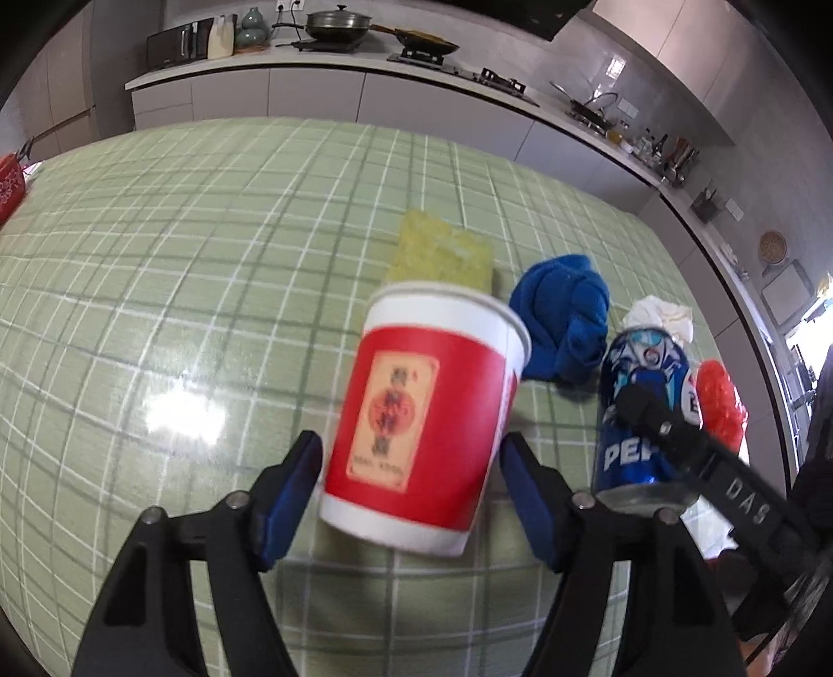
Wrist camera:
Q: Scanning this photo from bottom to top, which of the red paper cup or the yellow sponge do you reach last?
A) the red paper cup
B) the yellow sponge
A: B
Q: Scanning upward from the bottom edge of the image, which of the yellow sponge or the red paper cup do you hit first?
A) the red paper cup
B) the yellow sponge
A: A
